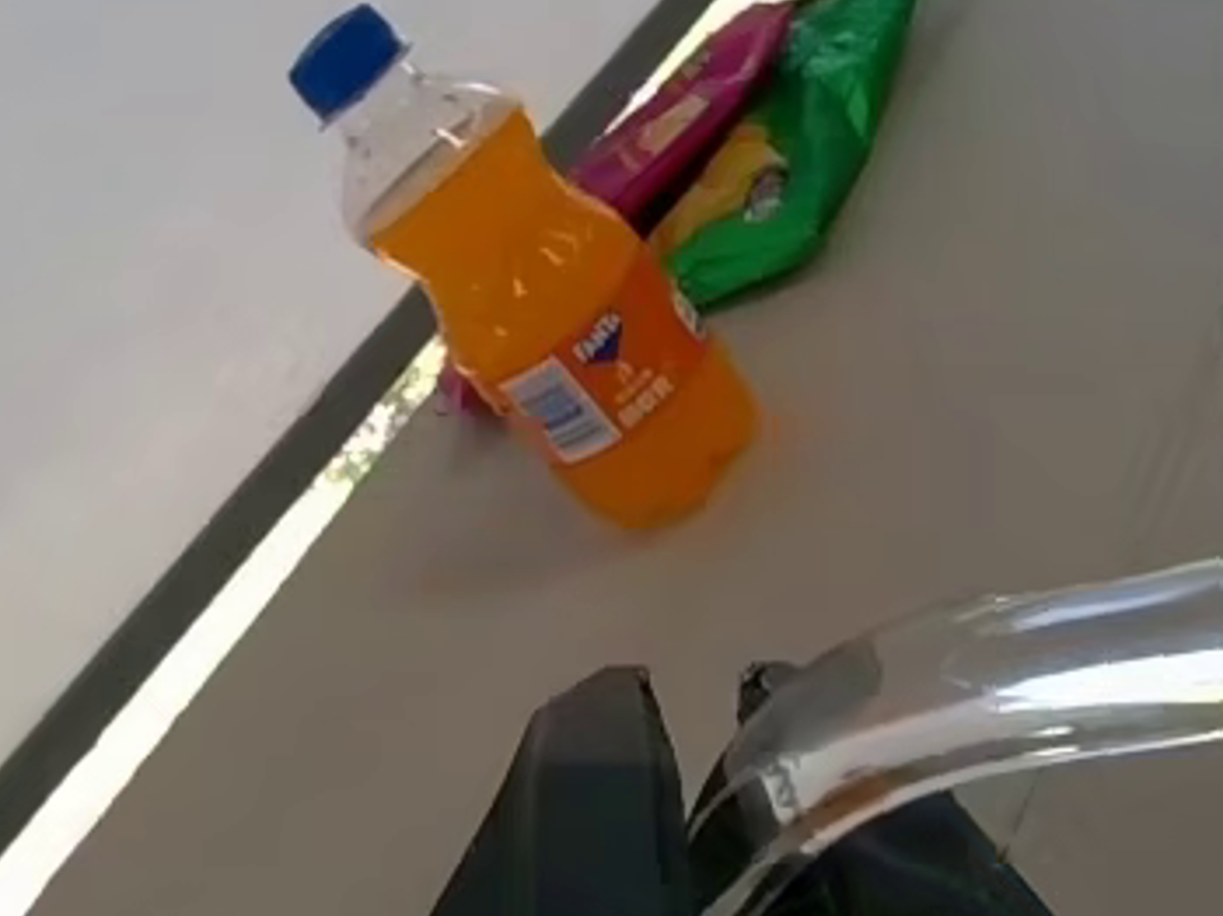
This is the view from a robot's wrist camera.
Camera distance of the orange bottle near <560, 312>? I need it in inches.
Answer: The camera is 14.1 in from the orange bottle near <560, 312>.
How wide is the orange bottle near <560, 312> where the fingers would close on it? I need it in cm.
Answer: Maybe 5.1 cm.
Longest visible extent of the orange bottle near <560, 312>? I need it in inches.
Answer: 6.2 in or so.
